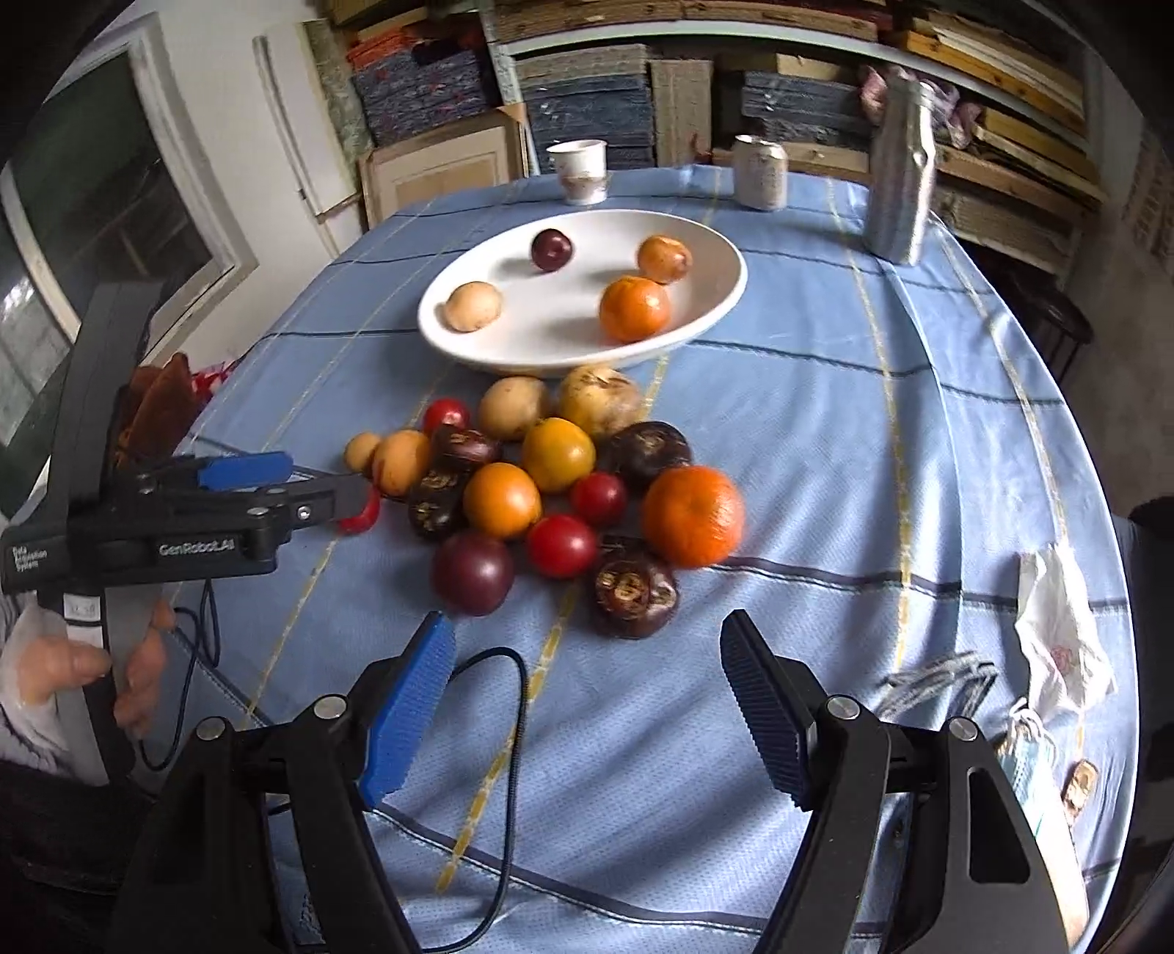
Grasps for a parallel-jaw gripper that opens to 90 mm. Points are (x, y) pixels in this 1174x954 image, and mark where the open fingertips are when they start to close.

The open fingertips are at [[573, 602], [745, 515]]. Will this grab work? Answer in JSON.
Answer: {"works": true}

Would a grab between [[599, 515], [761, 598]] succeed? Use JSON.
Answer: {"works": false, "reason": "blocked"}

